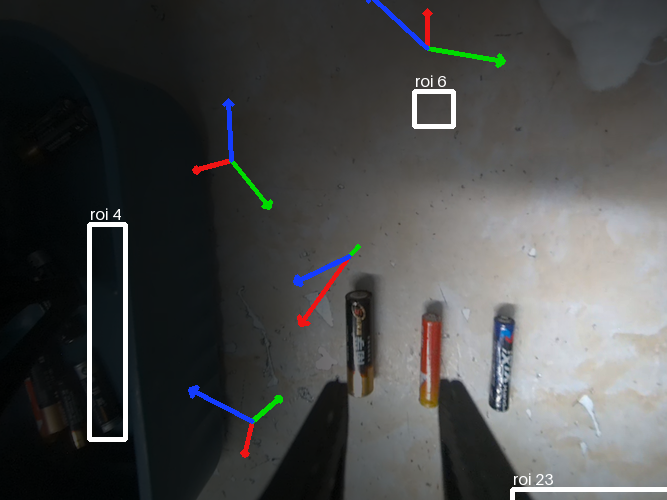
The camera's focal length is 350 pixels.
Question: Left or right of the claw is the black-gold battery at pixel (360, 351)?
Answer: left

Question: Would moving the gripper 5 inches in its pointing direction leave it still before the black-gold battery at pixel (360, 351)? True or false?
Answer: false

